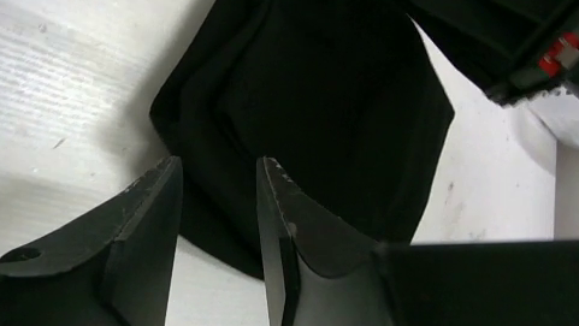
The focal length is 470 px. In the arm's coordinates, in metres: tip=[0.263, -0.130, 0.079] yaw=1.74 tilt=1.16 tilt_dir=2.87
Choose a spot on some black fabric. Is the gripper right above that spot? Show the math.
Black fabric: pixel (303, 72)
Going straight down, the gripper lands at: (106, 167)
Gap right in the image ≈ 0.101 m
Gap up in the image ≈ 0.050 m
Image right, in the arm's axes = (cos(yaw), sin(yaw)) = (cos(1.74), sin(1.74)) = (-0.168, 0.986)
Image up, in the arm's axes = (-sin(yaw), cos(yaw)) = (-0.986, -0.168)
Move = gap right × image right + gap up × image up = 0.101 × (-0.168, 0.986) + 0.050 × (-0.986, -0.168) = (-0.066, 0.091) m
Target = tip + move = (0.263, -0.130) + (-0.066, 0.091) = (0.197, -0.039) m
Distance to move = √((-0.066)² + 0.091²) = 0.112 m
Lined up (within 0.02 m)? 0.112 ≥ 0.02, so no
